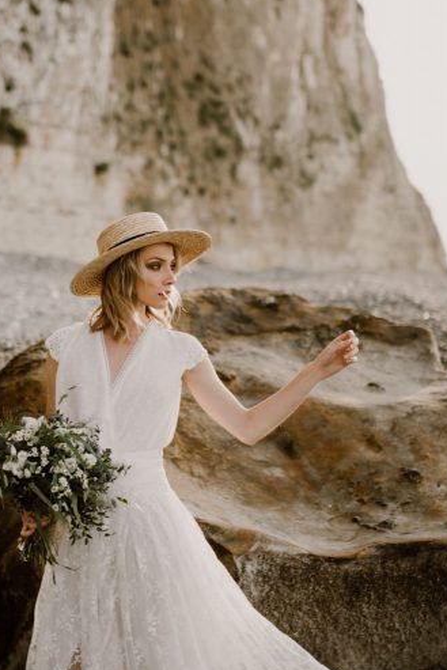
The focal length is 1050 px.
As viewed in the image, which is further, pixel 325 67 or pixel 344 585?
pixel 325 67

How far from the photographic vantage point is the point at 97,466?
4.04 metres

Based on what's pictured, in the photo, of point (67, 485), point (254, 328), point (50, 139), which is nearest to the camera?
point (67, 485)

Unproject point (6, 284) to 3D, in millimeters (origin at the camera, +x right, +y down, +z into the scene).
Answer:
(-2549, -590, 12180)

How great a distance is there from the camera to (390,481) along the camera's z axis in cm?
587

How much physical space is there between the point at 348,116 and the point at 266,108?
7.34 ft

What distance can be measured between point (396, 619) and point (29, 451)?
216 cm

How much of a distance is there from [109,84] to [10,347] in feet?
27.8

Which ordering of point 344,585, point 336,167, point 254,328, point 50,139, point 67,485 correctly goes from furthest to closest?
point 336,167 > point 50,139 > point 254,328 > point 344,585 > point 67,485

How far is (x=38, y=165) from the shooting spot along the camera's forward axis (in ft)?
49.2

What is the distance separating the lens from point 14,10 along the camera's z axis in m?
14.6

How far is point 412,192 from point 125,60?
7420 millimetres

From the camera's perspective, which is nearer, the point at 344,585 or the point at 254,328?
the point at 344,585

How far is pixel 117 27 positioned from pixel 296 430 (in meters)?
11.6

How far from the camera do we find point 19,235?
48.4ft

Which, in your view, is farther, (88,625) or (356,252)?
(356,252)

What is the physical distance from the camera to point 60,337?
4533 mm

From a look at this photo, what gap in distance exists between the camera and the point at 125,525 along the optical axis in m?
4.25

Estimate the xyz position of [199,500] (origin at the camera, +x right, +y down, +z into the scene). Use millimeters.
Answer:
(-129, 847, 5429)

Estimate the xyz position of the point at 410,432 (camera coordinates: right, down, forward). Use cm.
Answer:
(107, 56, 614)

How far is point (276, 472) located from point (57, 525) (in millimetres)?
2067

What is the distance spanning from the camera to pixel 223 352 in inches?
261

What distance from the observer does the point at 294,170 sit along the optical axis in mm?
19067
